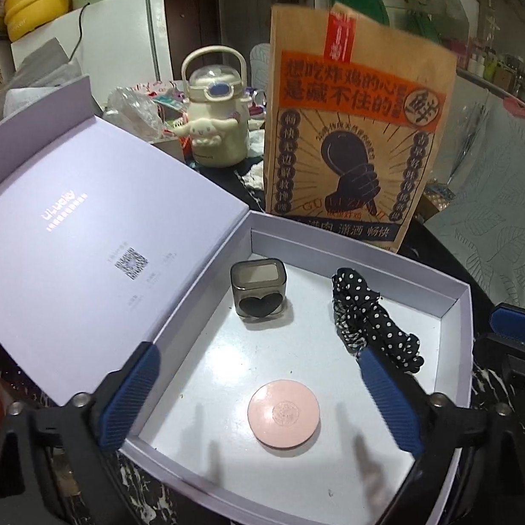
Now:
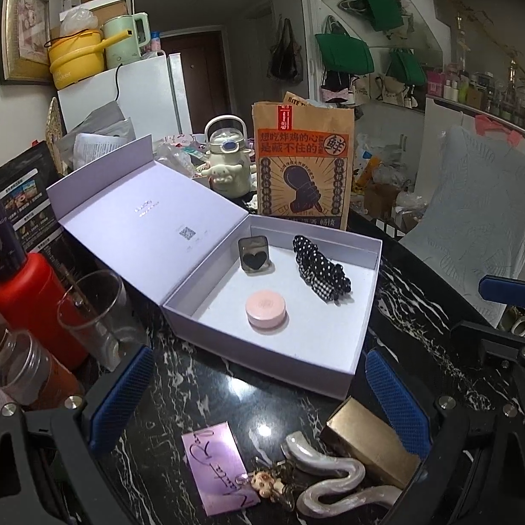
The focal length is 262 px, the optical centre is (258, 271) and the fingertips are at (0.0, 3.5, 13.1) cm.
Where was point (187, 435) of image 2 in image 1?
out of view
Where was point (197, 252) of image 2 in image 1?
[150, 308]
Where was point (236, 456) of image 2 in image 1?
out of view
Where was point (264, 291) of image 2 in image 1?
[281, 382]
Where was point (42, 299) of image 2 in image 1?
out of view
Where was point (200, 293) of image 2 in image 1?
[157, 386]
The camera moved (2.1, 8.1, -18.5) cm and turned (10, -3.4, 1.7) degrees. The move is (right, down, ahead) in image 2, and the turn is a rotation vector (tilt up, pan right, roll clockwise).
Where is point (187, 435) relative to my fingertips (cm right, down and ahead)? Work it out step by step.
In image 1: out of view, so can't triangulate
Estimated depth ~ 21.2 cm
Right of the camera ~ -6.8 cm
Down from the camera ~ 16.0 cm
From the fingertips = (right, down, depth) - fingertips = (-6.8, 16.0, 21.2) - (0.0, 3.5, 13.1) = (-6.8, 12.5, 8.1) cm
Is that point where the fingertips would close? no
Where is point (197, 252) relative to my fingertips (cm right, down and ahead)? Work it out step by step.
In image 1: (150, 308)
Lens distortion: small
With the camera's turn undone = (150, 308) rotated by (-10, 3.4, -1.7) degrees = (166, 358)
Shift in y = 358 - 252 = 106 px
Pixels from centre = 358 - 271 = 87 px
Depth = (focal length * move down - pixels from centre * move ahead) / shift = (262 * 8.1 - 87 * (-18.5)) / 106 = (2122.2 - (-1609.5)) / 106 = 3731.7 / 106 = 35.2 cm
Right of the camera = (x - centre x) * depth / focal length = (197 - 258) * 35.2 / 262 = -8.2 cm
Down from the camera = (y - centre y) * depth / focal length = (252 - 271) * 35.2 / 262 = -2.6 cm
From the fingertips = (right, down, depth) - fingertips = (-8.2, -2.6, 35.2) - (0.0, 3.5, 13.1) = (-8.2, -6.1, 22.1) cm
Is that point where the fingertips would close? no
